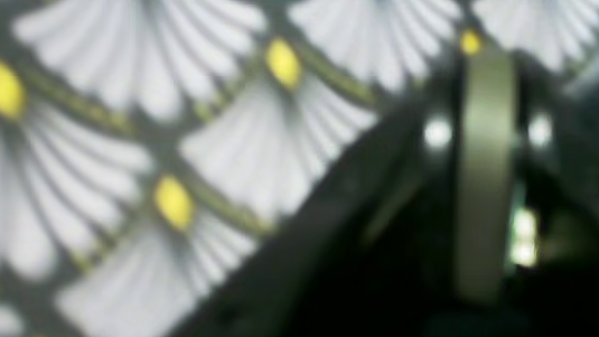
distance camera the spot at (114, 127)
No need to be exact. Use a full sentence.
From where the picture was taken, the spot at (114, 127) is about 10 cm away.
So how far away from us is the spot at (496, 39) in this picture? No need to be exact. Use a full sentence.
Measured from the camera, the spot at (496, 39) is 11 cm away.
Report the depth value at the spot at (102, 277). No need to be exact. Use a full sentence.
The camera is separated from the spot at (102, 277) by 10 cm.
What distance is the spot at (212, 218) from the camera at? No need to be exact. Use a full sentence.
Looking through the camera, the spot at (212, 218) is about 10 cm away.
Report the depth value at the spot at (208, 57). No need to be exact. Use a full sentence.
The camera sees the spot at (208, 57) at a depth of 10 cm.
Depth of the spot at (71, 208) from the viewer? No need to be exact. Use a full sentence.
From the viewpoint of this photo, the spot at (71, 208) is 10 cm away.
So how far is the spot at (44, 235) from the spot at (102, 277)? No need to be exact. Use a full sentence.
The 3D distance between the spot at (44, 235) and the spot at (102, 277) comes to 1 cm.
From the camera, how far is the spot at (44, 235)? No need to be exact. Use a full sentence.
From the look of it, the spot at (44, 235) is 10 cm from the camera.
